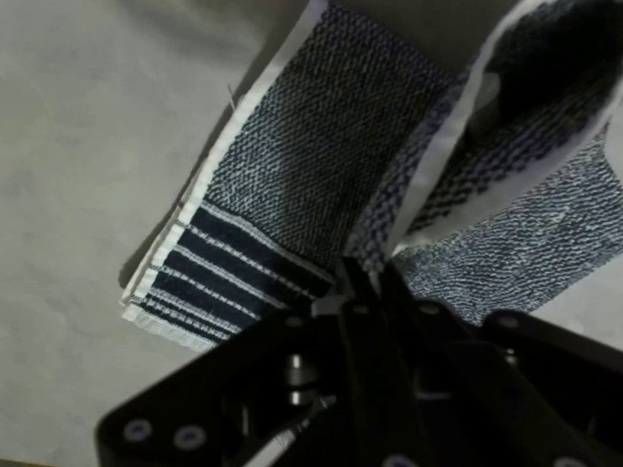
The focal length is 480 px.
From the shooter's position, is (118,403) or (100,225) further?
(118,403)

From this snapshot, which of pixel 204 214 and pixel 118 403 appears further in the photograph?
pixel 118 403

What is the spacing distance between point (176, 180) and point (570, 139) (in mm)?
213

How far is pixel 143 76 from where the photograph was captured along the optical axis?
25.6 centimetres

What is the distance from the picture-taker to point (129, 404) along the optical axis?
89mm

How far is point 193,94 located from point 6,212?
16.2cm

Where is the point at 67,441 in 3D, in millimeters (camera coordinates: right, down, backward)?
(-238, 204, -452)

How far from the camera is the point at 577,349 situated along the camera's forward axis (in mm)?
112

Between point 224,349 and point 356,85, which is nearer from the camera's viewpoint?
point 224,349

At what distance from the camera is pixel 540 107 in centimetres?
16.6

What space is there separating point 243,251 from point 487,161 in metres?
0.172

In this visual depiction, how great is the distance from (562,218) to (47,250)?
1.104 ft

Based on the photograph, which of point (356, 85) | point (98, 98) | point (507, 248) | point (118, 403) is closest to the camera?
point (356, 85)

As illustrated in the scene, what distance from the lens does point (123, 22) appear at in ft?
0.789

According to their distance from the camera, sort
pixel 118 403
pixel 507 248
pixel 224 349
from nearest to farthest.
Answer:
pixel 224 349 → pixel 507 248 → pixel 118 403

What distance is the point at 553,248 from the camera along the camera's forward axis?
29.5 cm

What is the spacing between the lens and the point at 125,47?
24.7cm

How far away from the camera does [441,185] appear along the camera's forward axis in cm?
16.4

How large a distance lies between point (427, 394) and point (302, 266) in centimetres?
20.2

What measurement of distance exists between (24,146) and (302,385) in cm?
25.2

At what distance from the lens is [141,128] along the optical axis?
0.273 m

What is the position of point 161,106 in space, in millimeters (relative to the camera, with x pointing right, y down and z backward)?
(-85, -72, -265)

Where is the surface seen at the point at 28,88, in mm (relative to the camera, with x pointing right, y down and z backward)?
(-160, -82, -261)
